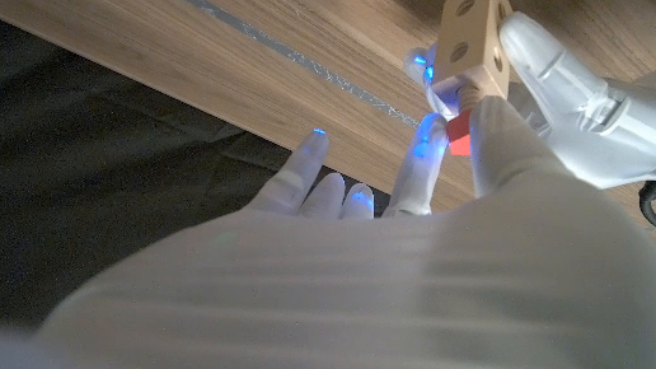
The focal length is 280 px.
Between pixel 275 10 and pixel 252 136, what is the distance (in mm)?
300

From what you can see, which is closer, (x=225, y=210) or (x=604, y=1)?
(x=604, y=1)

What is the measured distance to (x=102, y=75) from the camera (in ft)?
1.792

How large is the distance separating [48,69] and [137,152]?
6.48 inches

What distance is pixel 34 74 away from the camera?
1.700 feet

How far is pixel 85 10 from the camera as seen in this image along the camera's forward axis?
43.7cm

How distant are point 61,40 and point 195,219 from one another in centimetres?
31.6

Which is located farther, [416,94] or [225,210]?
[225,210]

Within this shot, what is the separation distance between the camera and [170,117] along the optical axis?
1.865ft

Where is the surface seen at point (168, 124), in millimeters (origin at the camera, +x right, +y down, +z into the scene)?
(-284, -99, 565)

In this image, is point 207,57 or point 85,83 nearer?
point 207,57

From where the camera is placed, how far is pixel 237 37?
395mm

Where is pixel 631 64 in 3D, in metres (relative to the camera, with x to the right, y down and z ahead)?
(0.310, -0.114, 0.256)

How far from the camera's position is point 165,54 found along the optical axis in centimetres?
46.8

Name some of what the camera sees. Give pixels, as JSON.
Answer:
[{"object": "red-headed screw", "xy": [460, 136]}]

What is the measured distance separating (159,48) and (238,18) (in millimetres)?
165

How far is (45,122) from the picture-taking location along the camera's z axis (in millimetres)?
507

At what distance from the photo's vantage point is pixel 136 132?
545mm
